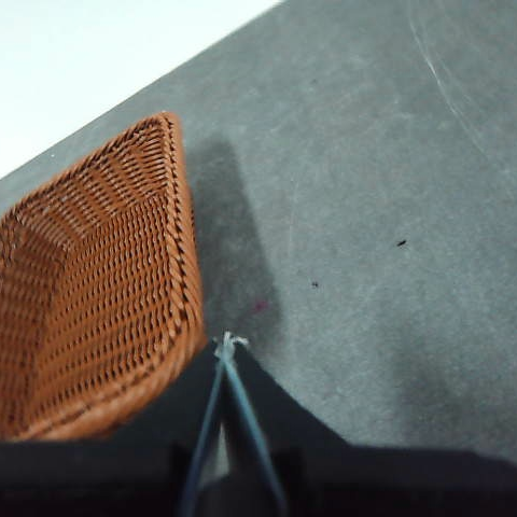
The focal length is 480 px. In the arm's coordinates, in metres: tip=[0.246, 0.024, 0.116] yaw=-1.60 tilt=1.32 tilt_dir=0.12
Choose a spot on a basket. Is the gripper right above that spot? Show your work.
Basket: at (81, 323)
Going straight down, the gripper lands at: (360, 510)
Offset right in the picture ~ -0.171 m
Offset up in the picture ~ 0.164 m
Picture right, in the arm's axes = (cos(yaw), sin(yaw)) = (cos(-1.60), sin(-1.60)) = (-0.029, -1.000)
Picture up, in the arm's axes = (-sin(yaw), cos(yaw)) = (1.000, -0.029)
Move = offset right * picture right + offset up * picture up = -0.171 * (-0.029, -1.000) + 0.164 * (1.000, -0.029) = (0.169, 0.166) m
New position = tip + move = (0.246, 0.024) + (0.169, 0.166) = (0.415, 0.190) m
Distance to move = sqrt(0.169**2 + 0.166**2) = 0.237 m
Lined up (within 0.02 m)? 0.237 >= 0.02, so no
